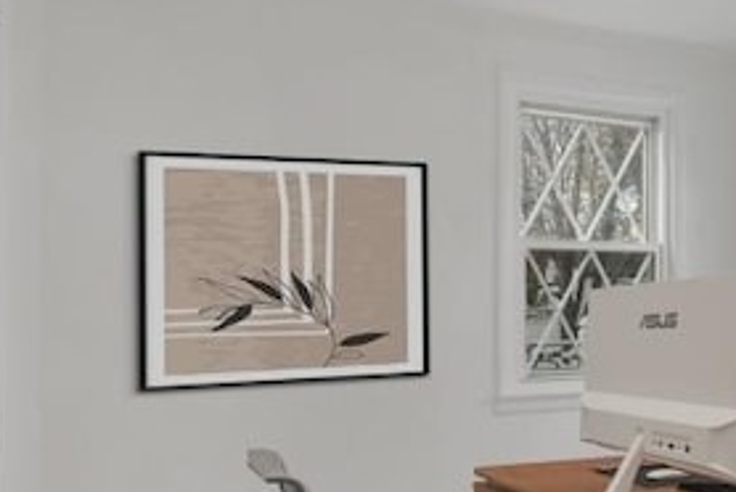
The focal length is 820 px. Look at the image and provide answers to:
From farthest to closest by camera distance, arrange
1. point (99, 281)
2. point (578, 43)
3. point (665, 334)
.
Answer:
point (578, 43), point (99, 281), point (665, 334)

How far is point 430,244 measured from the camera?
3379 millimetres

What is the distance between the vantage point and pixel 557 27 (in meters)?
3.59

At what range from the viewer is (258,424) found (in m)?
3.16

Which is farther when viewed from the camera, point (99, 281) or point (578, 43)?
point (578, 43)

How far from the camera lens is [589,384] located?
2.16 metres

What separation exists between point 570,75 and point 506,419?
1564 millimetres

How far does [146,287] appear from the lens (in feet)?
10.1

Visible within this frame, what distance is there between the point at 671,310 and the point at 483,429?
1.71 meters

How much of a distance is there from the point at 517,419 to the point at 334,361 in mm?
847

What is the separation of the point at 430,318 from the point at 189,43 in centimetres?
138

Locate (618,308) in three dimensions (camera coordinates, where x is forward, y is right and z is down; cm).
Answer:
(205, 65, 16)

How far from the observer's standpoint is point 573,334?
367 centimetres

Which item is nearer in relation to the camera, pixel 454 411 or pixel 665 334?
pixel 665 334

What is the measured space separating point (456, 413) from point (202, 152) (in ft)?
4.68

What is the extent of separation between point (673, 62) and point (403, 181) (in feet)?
5.03

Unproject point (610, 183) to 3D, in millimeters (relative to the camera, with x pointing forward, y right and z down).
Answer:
(3812, 1169, -300)

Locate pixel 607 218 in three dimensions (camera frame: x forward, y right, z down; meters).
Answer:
(3.78, 1.15, -0.13)

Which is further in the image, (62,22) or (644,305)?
(62,22)

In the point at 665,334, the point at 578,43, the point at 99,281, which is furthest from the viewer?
the point at 578,43

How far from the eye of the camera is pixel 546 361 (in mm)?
3638

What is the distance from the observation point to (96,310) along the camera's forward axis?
305cm

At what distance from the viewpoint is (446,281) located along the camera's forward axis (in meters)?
3.40
